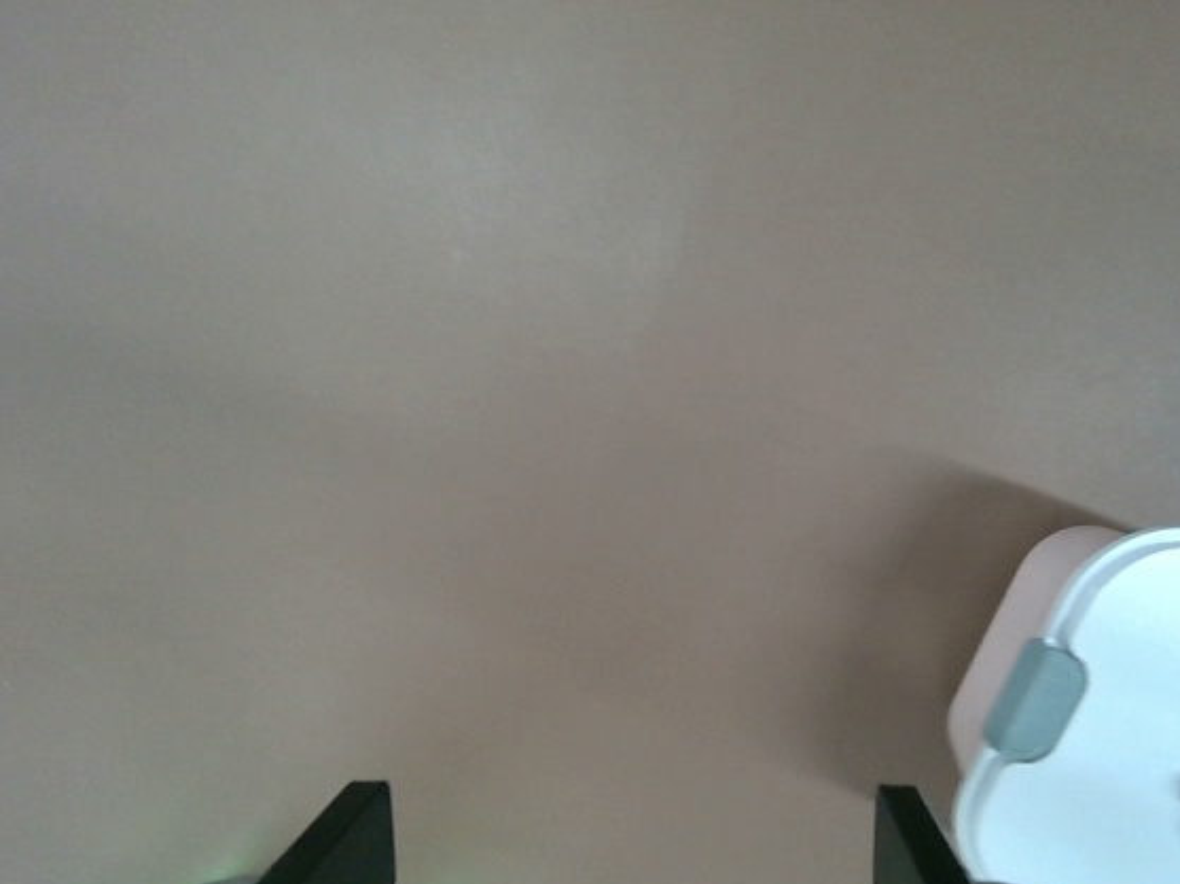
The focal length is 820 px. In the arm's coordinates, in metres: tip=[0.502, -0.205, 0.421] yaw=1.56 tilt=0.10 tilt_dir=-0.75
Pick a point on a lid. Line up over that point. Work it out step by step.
Lid: at (1159, 783)
Where the gripper would land: (711, 507)
Error right in the image ≈ 0.248 m
Error up in the image ≈ -0.131 m
Image right, in the arm's axes = (cos(yaw), sin(yaw)) = (cos(1.56), sin(1.56)) = (0.011, 1.000)
Image up, in the arm's axes = (-sin(yaw), cos(yaw)) = (-1.000, 0.011)
Move = error right · image right + error up · image up = 0.248 · (0.011, 1.000) + (-0.131) · (-1.000, 0.011) = (0.134, 0.247) m
New position = tip + move = (0.502, -0.205) + (0.134, 0.247) = (0.636, 0.042) m
Length of the move = √(0.134² + 0.247²) = 0.281 m
Lined up before the move (within 0.02 m)? 0.281 ≥ 0.02, so no
